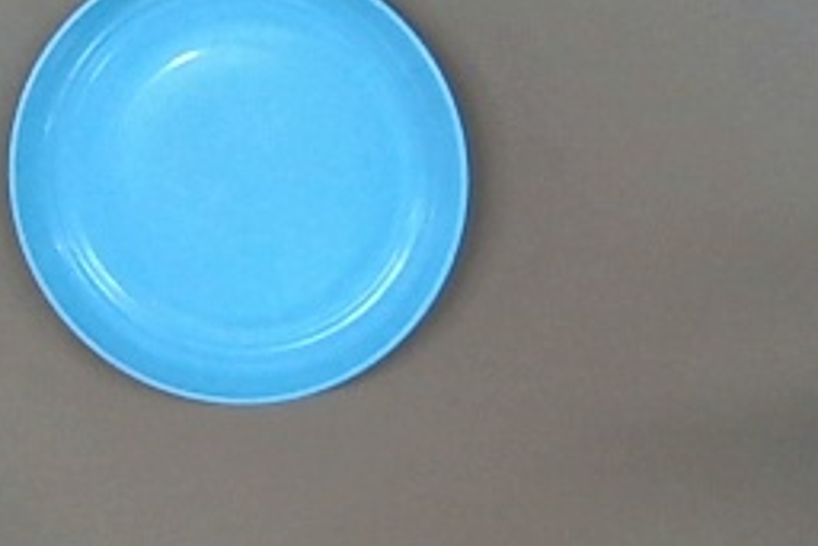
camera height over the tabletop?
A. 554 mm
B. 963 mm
A.
